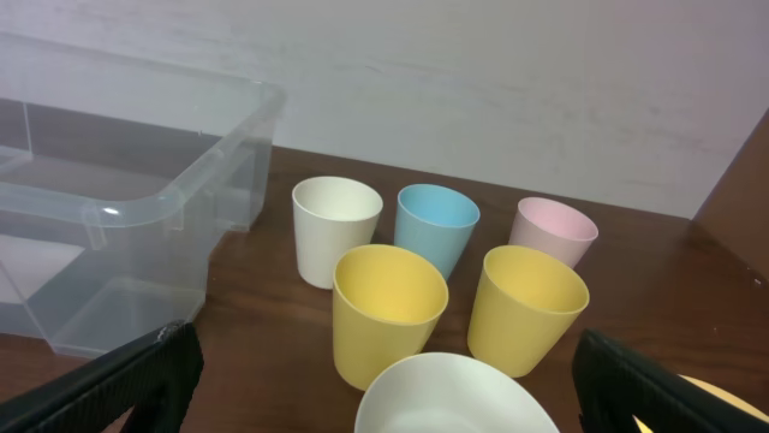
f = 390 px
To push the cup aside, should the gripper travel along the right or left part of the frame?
right
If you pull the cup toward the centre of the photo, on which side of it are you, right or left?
left
